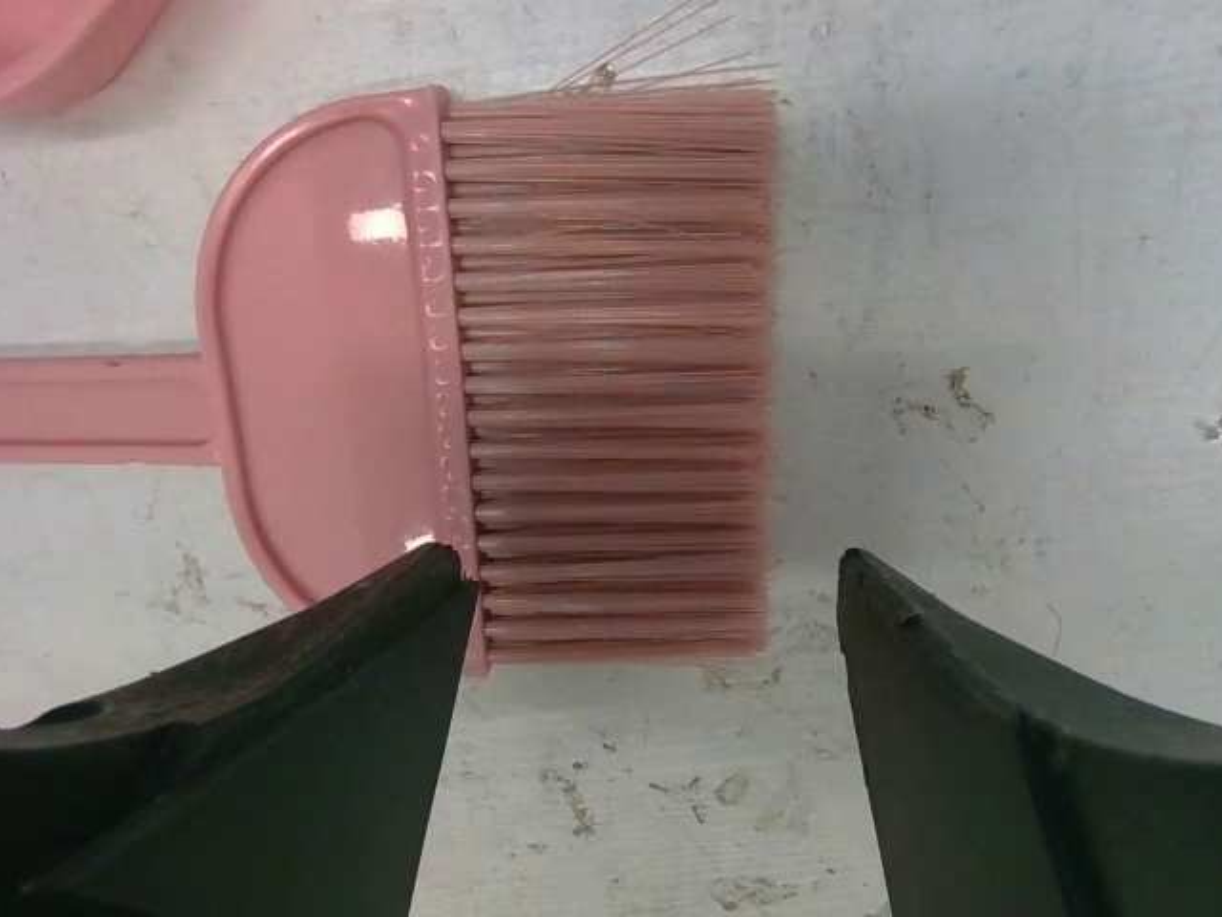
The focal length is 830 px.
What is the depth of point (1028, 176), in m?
0.160
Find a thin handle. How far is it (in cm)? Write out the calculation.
Position in the image: (75, 409)
Endpoints: (42, 358), (42, 463)
Size in pixels = 463 - 358 = 105 px
True size ≈ 2.3 cm
Distance = focal length × true size / size in pixels = 830 × 2.3 / 105 = 18.2 cm
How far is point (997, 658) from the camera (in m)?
0.092
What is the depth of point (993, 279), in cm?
16.6
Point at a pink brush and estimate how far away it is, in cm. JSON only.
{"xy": [474, 381], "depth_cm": 16.8}
